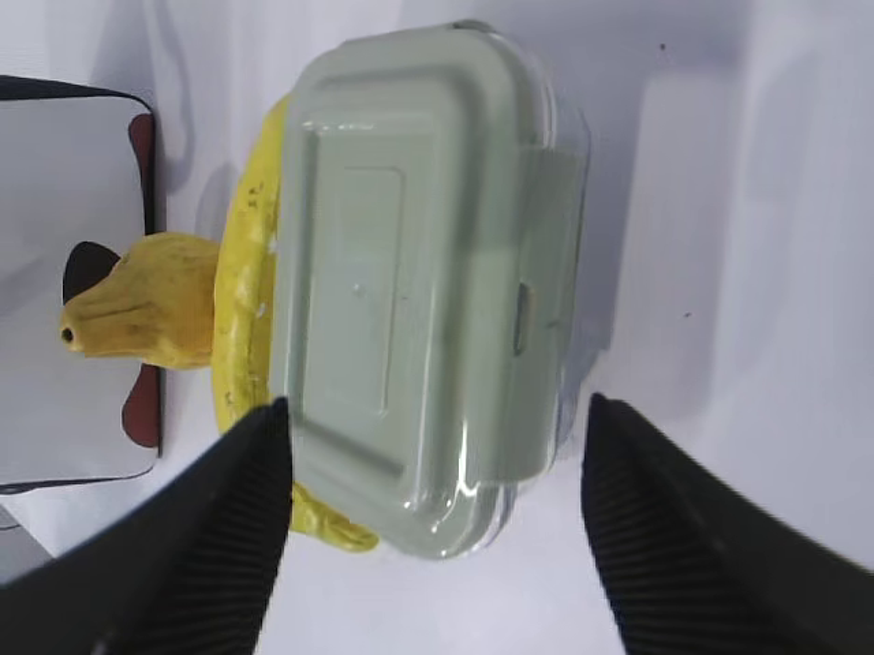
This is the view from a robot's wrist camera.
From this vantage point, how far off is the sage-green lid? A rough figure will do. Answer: I'd estimate 7 inches.
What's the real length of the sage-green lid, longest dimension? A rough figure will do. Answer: It measures roughly 6 inches.
